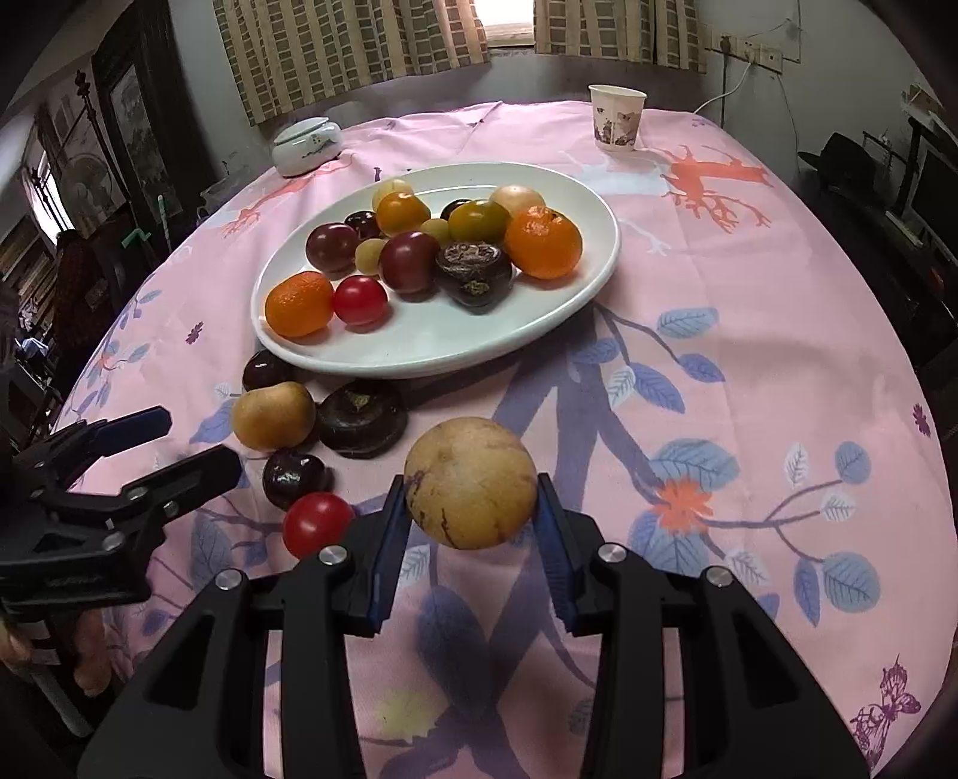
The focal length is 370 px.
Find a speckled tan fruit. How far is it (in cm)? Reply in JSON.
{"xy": [470, 482], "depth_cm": 9.8}
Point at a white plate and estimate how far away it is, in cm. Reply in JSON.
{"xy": [556, 312], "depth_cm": 16.0}
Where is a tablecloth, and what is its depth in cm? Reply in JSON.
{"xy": [748, 335], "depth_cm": 16.8}
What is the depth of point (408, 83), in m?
0.877
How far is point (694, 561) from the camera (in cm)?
11.5
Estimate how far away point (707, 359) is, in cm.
17.1
